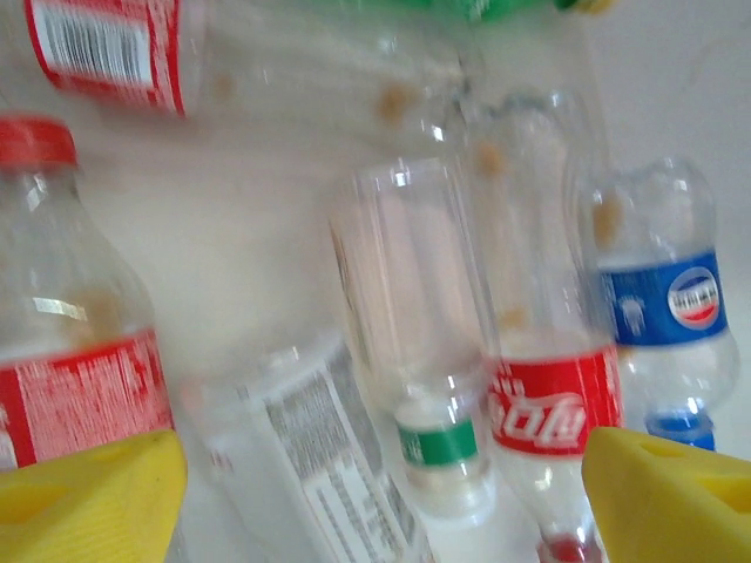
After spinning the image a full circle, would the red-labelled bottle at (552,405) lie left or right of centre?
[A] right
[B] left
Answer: A
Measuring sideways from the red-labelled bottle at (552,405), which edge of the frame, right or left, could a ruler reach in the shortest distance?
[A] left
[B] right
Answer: B
